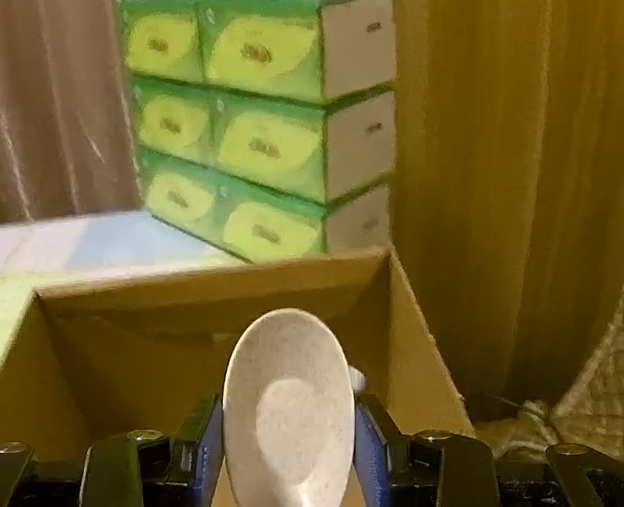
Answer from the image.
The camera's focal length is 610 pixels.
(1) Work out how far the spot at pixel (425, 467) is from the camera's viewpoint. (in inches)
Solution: 4.1 in
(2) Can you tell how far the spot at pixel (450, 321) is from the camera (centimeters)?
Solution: 82.7 cm
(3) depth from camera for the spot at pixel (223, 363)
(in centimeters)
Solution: 37.2 cm
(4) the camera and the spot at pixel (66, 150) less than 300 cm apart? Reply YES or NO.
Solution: YES
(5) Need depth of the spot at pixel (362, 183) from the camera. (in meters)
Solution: 0.517 m
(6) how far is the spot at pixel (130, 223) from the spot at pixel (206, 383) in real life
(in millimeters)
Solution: 345 mm
